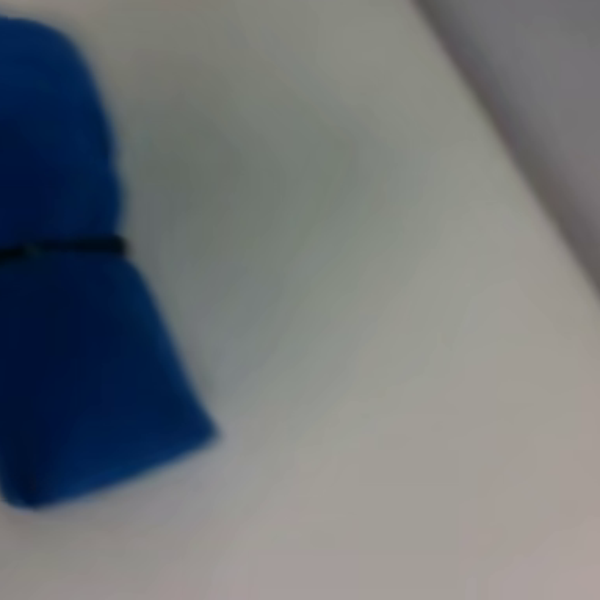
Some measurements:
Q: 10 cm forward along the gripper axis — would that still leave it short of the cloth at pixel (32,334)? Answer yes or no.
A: Yes
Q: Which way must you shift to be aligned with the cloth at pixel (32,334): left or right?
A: Left
